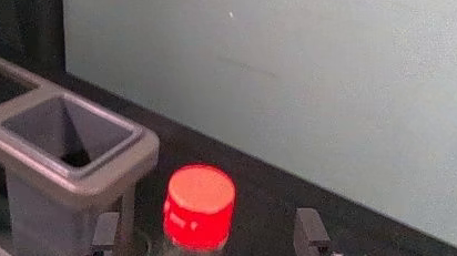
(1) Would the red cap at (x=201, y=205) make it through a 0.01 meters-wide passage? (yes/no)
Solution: no
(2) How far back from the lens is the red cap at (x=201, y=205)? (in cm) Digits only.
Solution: 17.8
